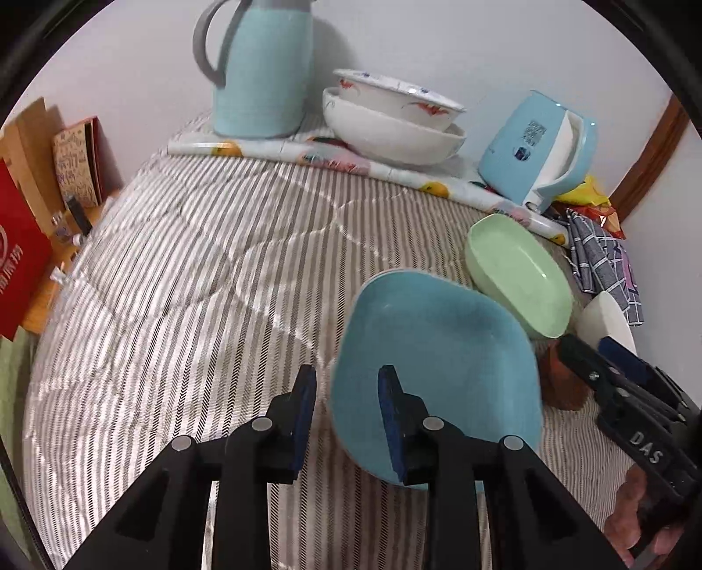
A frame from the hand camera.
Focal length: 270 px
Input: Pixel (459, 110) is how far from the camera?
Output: Approx. 23.2 cm.
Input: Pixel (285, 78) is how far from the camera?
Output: Approx. 23.0 cm.
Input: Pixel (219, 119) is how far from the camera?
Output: Approx. 25.9 cm.
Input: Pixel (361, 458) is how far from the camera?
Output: Approx. 13.3 cm.
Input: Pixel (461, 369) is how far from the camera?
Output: Approx. 18.1 cm.
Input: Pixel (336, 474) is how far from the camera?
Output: Approx. 13.4 cm.
